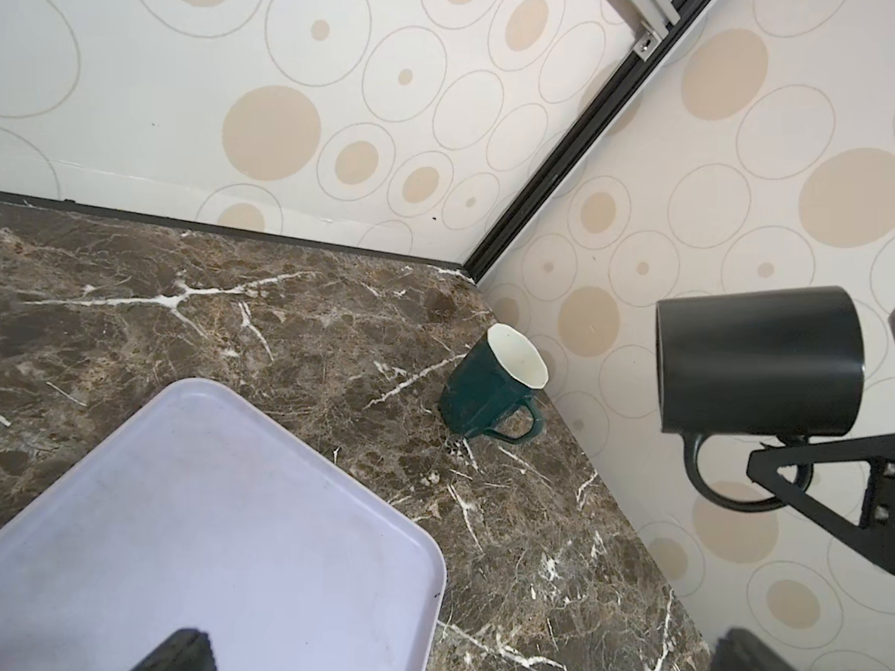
the green mug located at (495, 381) broader than 30 cm
No.
please estimate depth for the black mug located at (762, 356)
Round it. Tell me briefly.
Roughly 27 cm.
What is the distance between the camera and the green mug located at (495, 381)? Round it. Tell me briefly.
Roughly 52 cm.
